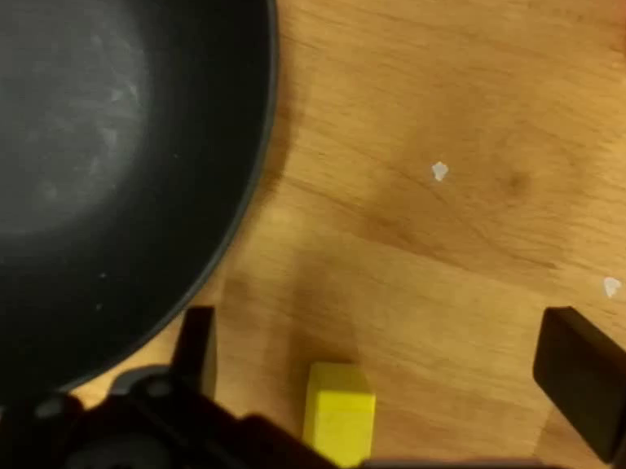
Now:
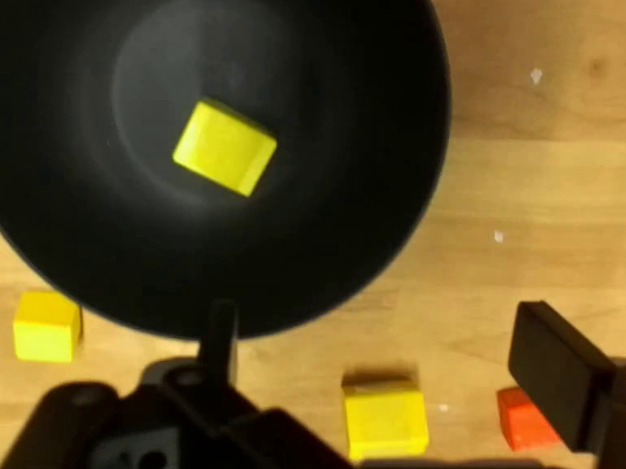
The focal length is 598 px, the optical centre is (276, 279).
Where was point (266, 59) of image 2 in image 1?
[89, 40]
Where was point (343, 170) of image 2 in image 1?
[151, 212]
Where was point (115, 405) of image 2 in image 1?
on the gripper
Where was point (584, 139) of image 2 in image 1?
[489, 274]
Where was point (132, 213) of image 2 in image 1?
out of view
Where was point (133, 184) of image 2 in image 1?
out of view
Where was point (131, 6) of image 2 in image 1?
out of view
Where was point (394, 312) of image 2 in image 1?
hidden
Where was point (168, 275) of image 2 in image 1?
out of view
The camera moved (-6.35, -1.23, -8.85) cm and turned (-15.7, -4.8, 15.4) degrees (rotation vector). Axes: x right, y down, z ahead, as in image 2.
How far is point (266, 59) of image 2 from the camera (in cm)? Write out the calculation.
Match in image 1: (89, 40)
Lens distortion: small
With the camera's turn undone = (89, 40) rotated by (15.7, 4.8, -15.4) degrees = (32, -102)
Parallax in x = 32 - 266 = -234 px
Pixels from centre = 32 - 276 = -244 px
Depth = (focal length × move right - pixels from centre × move ahead) / parallax = (598 × (-6.35) - (-244) × (-8.85)) / (-234) = (-3797.3 - 2159.4) / (-234) = -5956.7 / (-234) = 25.5 cm
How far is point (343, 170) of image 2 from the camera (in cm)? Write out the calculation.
Match in image 1: (151, 212)
Lens distortion: small
With the camera's turn undone = (151, 212) rotated by (15.7, 4.8, -15.4) degrees = (159, 73)
Parallax in x = 159 - 343 = -184 px
Pixels from centre = 159 - 276 = -117 px
Depth = (focal length × move right - pixels from centre × move ahead) / parallax = (598 × (-6.35) - (-117) × (-8.85)) / (-184) = (-3797.3 - 1035.45) / (-184) = -4832.75 / (-184) = 26.3 cm
